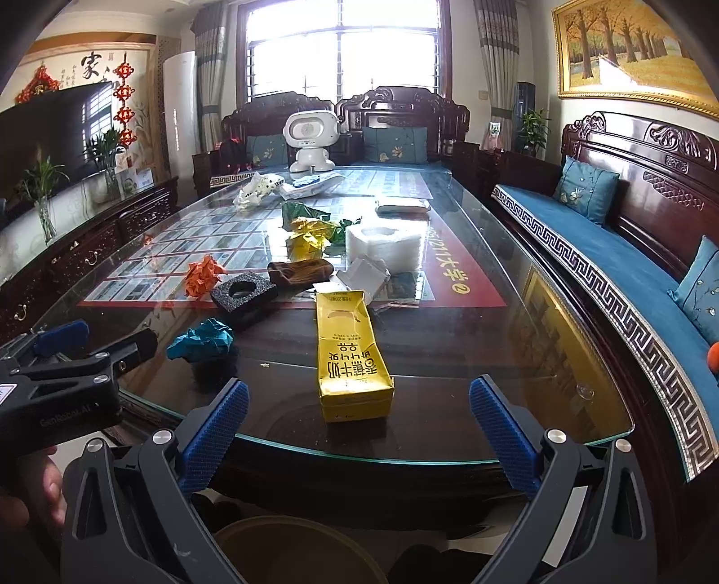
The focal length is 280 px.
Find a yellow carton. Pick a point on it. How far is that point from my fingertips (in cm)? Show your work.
Where the fingertips would meet: at (360, 377), depth ≈ 12.9 cm
Yellow carton: at (350, 355), depth ≈ 20.4 cm
Ahead = object depth - fingertip depth = 20.4 - 12.9 = 7.5 cm
Right of the fingertips ≈ -0.7 cm
Down from the fingertips ≈ 0.4 cm
Distance = sqrt(ahead^2 + right^2 + down^2) = sqrt(7.5^2 + (-0.7)^2 + 0.4^2) = 7.5 cm
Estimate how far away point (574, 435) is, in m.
0.159
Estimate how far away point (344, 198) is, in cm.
71.6
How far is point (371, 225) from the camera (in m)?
0.393
